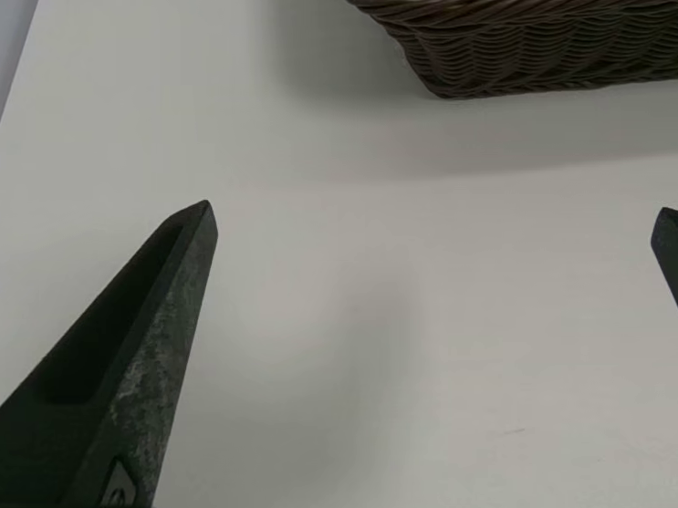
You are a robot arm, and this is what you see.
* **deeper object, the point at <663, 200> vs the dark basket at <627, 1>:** point at <663, 200>
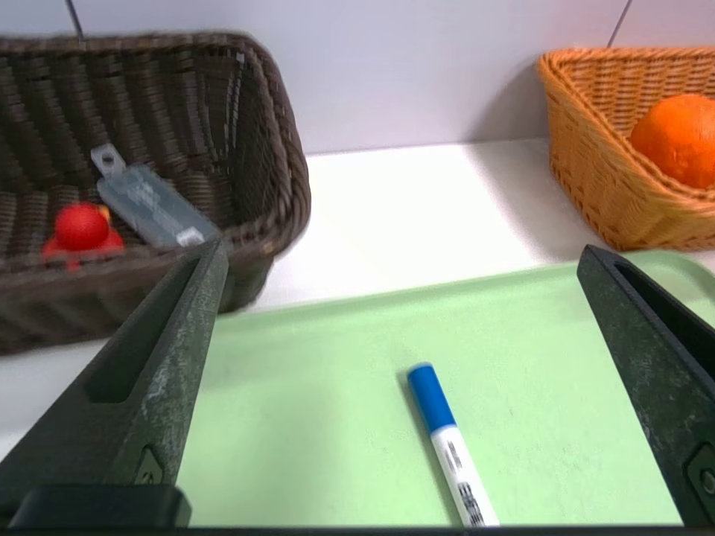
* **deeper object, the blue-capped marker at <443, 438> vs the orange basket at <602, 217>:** orange basket
